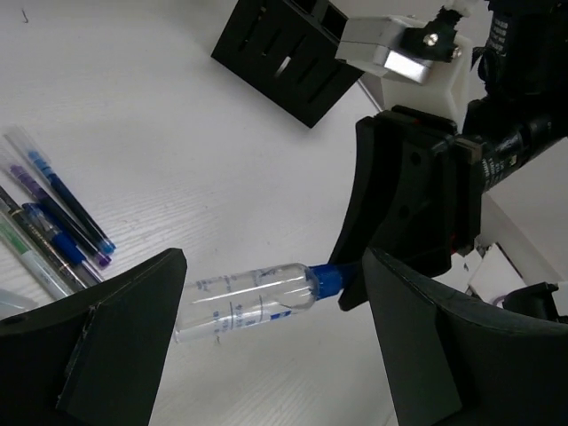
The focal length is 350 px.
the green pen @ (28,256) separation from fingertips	8.8 inches
